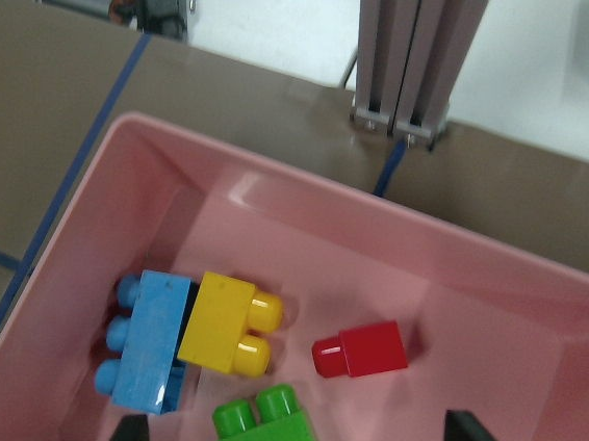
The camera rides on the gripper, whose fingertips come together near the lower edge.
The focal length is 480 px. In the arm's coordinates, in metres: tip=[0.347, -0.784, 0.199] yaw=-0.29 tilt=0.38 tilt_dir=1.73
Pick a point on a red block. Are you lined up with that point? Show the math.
Red block: pixel (363, 351)
Spot straight below the gripper: (323, 389)
Gap right in the image ≈ 0.030 m
Gap up in the image ≈ 0.027 m
Image right, in the arm's axes = (cos(yaw), sin(yaw)) = (cos(-0.29), sin(-0.29)) = (0.958, -0.286)
Image up, in the arm's axes = (-sin(yaw), cos(yaw)) = (0.286, 0.958)
Move = gap right · image right + gap up · image up = 0.030 · (0.958, -0.286) + 0.027 · (0.286, 0.958) = (0.036, 0.017) m
Target = tip + move = (0.347, -0.784) + (0.036, 0.017) = (0.383, -0.767) m
Length of the move = √(0.036² + 0.017²) = 0.040 m
Lined up (within 0.02 m)? 0.040 ≥ 0.02, so no
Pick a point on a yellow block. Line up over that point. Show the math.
Yellow block: pixel (231, 307)
Spot straight below the gripper: (323, 389)
Gap right in the image ≈ -0.059 m
Gap up in the image ≈ 0.059 m
Image right, in the arm's axes = (cos(yaw), sin(yaw)) = (cos(-0.29), sin(-0.29)) = (0.958, -0.286)
Image up, in the arm's axes = (-sin(yaw), cos(yaw)) = (0.286, 0.958)
Move = gap right · image right + gap up · image up = -0.059 · (0.958, -0.286) + 0.059 · (0.286, 0.958) = (-0.040, 0.073) m
Target = tip + move = (0.347, -0.784) + (-0.040, 0.073) = (0.307, -0.711) m
Length of the move = √((-0.040)² + 0.073²) = 0.083 m
Lined up before the move (within 0.02 m)? 0.083 ≥ 0.02, so no
